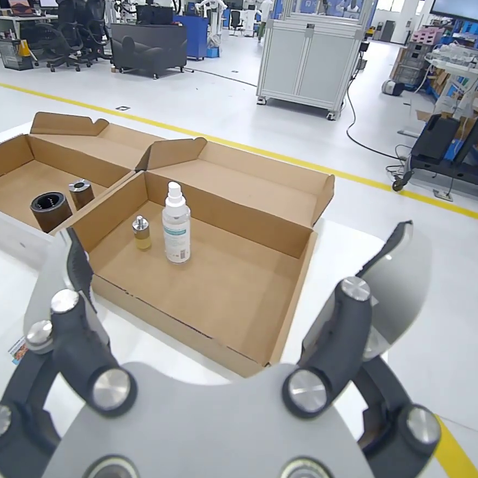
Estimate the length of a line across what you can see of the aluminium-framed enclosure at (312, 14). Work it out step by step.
Actual size ~ 73.5 cm
Edge pixels: (282, 5), (365, 31)
Apparent size = sqrt((365 - 282)**2 + (31 - 5)**2) = 87 px
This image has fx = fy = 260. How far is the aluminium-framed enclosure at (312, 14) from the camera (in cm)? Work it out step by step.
Distance = focal length * actual size / apparent size = 260 * 73.5 / 87 = 219.7 cm
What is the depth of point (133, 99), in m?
2.683
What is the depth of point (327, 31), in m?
2.100
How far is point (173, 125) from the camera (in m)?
2.233
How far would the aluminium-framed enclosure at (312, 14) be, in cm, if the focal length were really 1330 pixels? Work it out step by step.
Distance = focal length * actual size / apparent size = 1330 * 73.5 / 87 = 1123.6 cm
